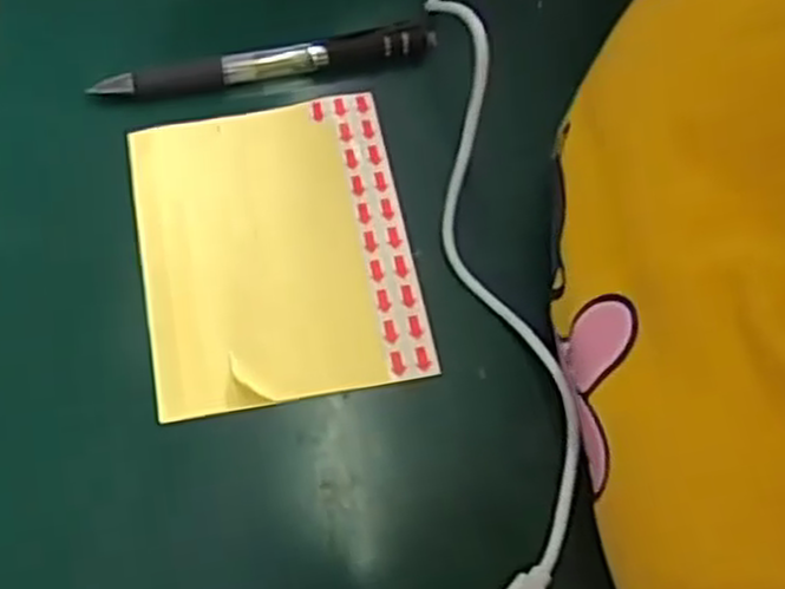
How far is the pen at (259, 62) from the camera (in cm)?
37.4
